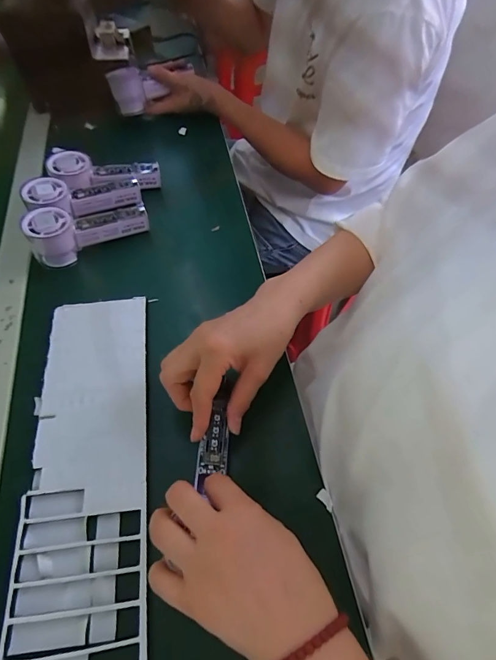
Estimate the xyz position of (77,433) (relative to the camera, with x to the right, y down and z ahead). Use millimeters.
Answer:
(-168, 103, 379)

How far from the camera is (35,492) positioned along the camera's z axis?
1.147 ft

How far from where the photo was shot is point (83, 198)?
52.8cm

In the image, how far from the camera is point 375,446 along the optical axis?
28.0 cm

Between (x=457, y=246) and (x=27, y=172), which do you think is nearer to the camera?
(x=457, y=246)

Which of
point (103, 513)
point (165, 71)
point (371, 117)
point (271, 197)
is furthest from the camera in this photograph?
point (271, 197)

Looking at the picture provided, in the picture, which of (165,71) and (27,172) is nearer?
(165,71)

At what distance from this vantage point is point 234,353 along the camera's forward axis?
0.322m

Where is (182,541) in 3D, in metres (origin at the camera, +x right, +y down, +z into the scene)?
(-0.045, 0.146, 0.265)

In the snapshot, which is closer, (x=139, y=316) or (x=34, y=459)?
(x=34, y=459)

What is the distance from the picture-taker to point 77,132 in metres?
0.684

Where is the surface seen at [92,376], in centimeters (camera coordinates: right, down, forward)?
(-16.6, 5.0, 41.1)

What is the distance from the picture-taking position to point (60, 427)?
1.250ft

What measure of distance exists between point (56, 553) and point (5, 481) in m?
0.098

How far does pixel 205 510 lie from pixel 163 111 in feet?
2.210

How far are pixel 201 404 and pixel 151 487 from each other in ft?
0.328

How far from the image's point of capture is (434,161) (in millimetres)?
329

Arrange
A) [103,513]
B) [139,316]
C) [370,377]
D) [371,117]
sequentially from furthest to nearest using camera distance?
[371,117], [139,316], [103,513], [370,377]

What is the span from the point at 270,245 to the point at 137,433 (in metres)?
0.524

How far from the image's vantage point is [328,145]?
57.7 centimetres

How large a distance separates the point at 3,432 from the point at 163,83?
592 millimetres

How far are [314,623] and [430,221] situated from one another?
293 mm

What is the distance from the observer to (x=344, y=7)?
497mm
